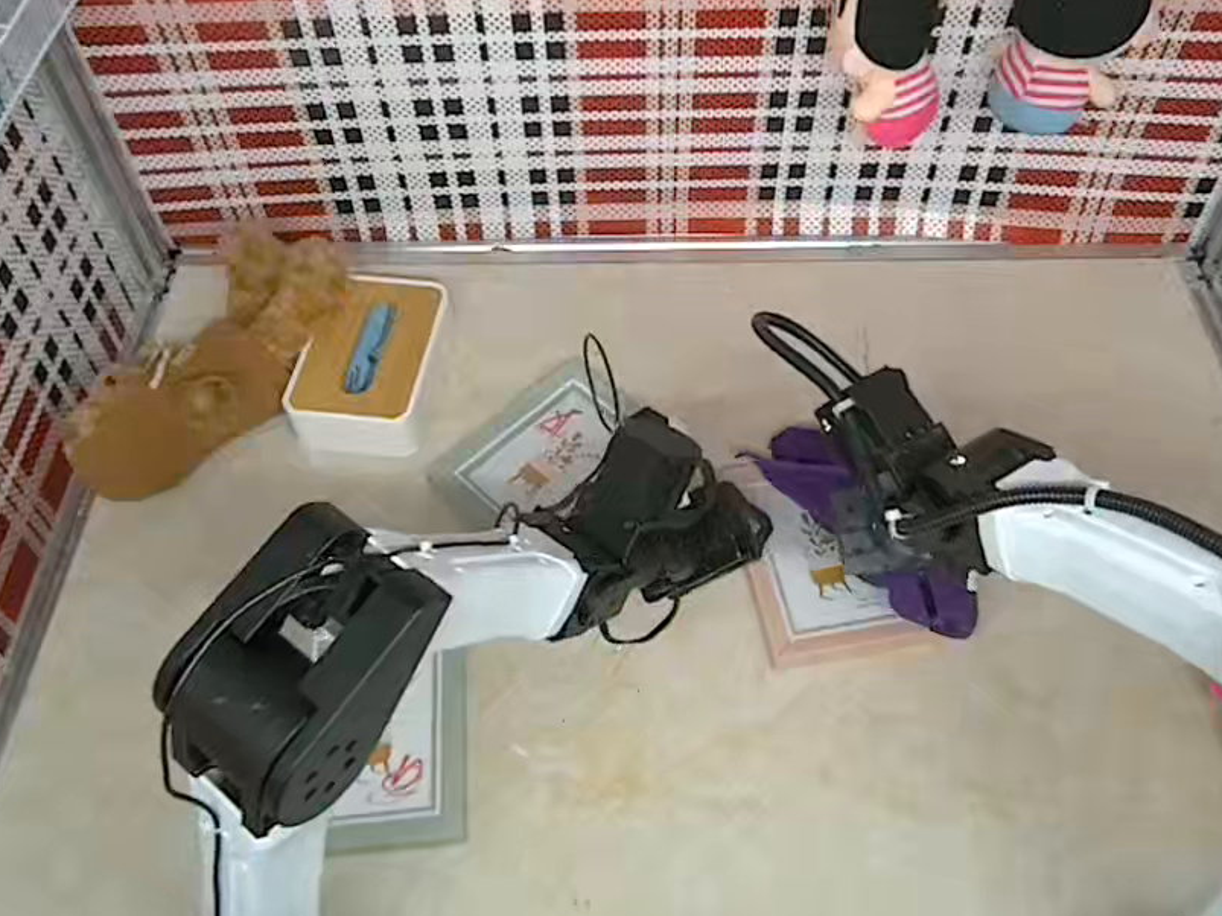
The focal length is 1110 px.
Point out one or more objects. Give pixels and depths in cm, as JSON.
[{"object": "white box wooden lid", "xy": [318, 410], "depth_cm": 105.3}, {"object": "doll pink striped shirt", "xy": [886, 9], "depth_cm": 95.9}, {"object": "brown plush toy", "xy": [151, 419], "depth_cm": 99.0}, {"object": "doll blue pants", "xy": [1075, 3], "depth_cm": 94.2}, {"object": "blue object on box", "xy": [381, 318], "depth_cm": 112.5}]
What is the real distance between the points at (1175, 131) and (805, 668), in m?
0.697
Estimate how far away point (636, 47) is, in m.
1.094
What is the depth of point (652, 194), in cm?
125.7
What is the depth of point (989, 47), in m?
1.087
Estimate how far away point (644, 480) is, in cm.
75.9
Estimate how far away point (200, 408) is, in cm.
97.1
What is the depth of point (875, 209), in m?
1.273
